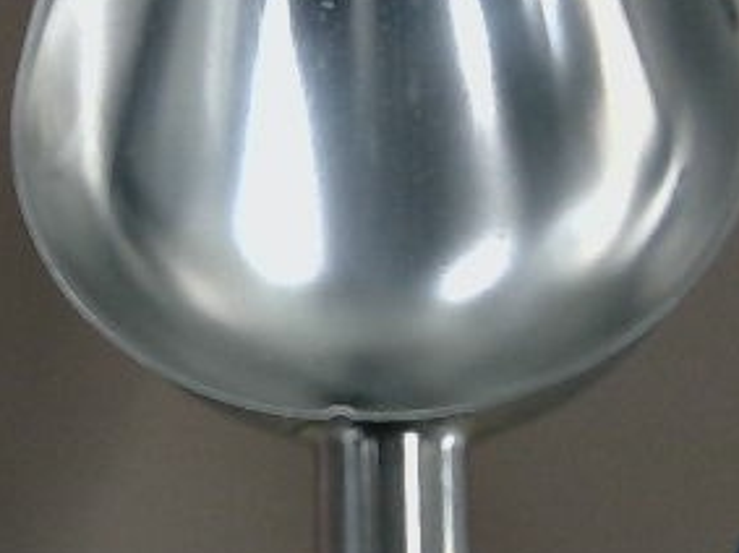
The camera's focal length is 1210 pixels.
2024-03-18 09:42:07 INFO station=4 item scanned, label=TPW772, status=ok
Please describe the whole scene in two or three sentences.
A shiny, silver-coloured metal object with a wide rounded part fills most of the view, and it looks like a scoop or ladle. A narrower metal stem or handle runs down from it to the bottom of the photo. Bright reflections streak the metal, and the background is a plain brownish grey.
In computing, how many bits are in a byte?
Eight bits
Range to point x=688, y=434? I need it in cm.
43 centimetres
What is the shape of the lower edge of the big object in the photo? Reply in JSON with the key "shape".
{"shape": "curved"}
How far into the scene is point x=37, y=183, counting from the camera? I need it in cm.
15 centimetres
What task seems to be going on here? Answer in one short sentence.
No clear task can be made out, as the photo only shows a close view of a shiny metal object.
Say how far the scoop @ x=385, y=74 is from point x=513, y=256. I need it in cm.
3 centimetres
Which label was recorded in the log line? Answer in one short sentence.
The recorded label was TPW772.
